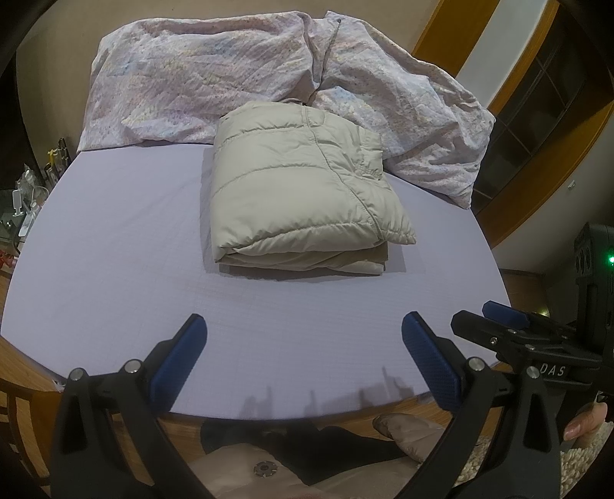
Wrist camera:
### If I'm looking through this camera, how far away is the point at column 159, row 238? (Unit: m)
0.321 metres.

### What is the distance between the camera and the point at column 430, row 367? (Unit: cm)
7.9 centimetres.

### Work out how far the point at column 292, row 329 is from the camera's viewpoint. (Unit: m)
0.309 metres.

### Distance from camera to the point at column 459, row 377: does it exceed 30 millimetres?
Yes.

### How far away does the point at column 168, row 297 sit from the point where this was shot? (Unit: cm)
28.1 centimetres.

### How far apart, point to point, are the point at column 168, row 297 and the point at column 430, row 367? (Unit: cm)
31.3 centimetres.

